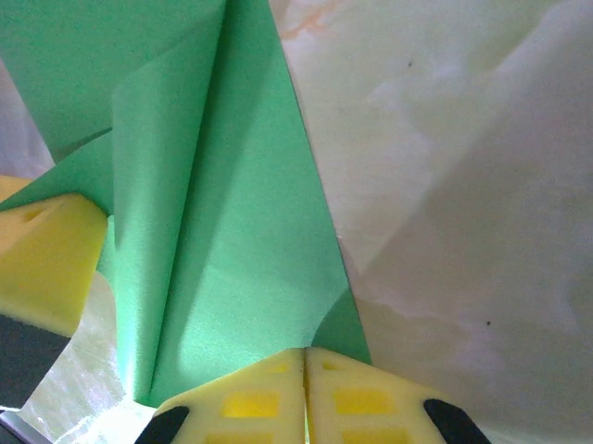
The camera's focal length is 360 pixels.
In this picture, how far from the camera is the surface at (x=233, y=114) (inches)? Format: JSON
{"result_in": 3.2}
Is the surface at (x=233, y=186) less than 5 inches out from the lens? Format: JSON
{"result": true}
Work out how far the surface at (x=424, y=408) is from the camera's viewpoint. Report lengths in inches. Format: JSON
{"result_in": 2.4}
